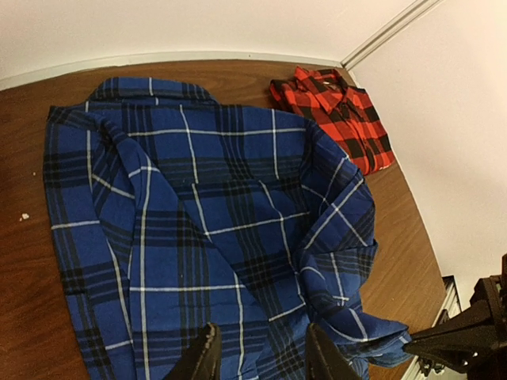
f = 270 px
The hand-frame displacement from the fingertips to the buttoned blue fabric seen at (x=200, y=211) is 7.4 cm left, 5.6 cm down and 21.2 cm forward.
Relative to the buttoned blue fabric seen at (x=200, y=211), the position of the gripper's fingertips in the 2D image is lower.
